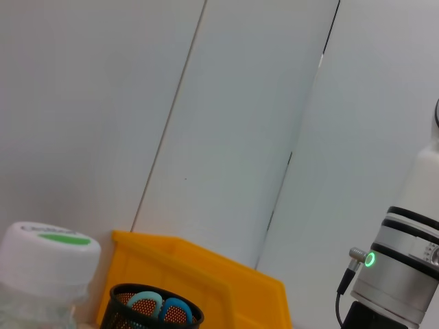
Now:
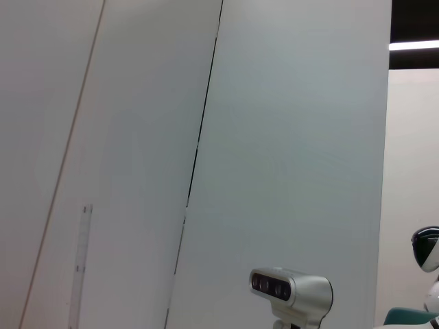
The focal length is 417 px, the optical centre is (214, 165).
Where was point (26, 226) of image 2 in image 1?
[157, 96]
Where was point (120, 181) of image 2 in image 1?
[243, 73]
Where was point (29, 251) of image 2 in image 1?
[158, 121]
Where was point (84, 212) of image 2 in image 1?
[208, 95]
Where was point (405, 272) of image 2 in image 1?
out of view
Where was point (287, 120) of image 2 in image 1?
[435, 26]
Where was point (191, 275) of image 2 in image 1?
[299, 183]
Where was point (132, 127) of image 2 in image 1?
[260, 17]
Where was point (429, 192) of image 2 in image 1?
out of view
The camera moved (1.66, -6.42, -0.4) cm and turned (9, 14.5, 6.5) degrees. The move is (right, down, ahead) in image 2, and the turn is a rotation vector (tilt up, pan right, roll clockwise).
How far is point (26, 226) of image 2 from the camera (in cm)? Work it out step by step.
In image 1: (157, 96)
Lens distortion: small
Corrected for the turn = (157, 96) rotated by (-9, -14.5, -6.5) degrees = (40, 173)
Parallax in y = 173 - 226 = -53 px
Pixels from centre = 173 - 165 = 8 px
Depth = (focal length * move down - pixels from centre * move ahead) / parallax = (417 * (-6.42) - 8 * (-0.4)) / (-53) = (-2677.14 - (-3.2)) / (-53) = -2673.94 / (-53) = 50.5 cm
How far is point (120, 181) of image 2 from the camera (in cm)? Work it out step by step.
In image 1: (243, 73)
Lens distortion: small
Corrected for the turn = (243, 73) rotated by (-9, -14.5, -6.5) degrees = (130, 142)
Parallax in y = 142 - 181 = -39 px
Pixels from centre = 142 - 165 = -23 px
Depth = (focal length * move down - pixels from centre * move ahead) / parallax = (417 * (-6.42) - (-23) * (-0.4)) / (-39) = (-2677.14 - 9.2) / (-39) = -2686.34 / (-39) = 68.9 cm
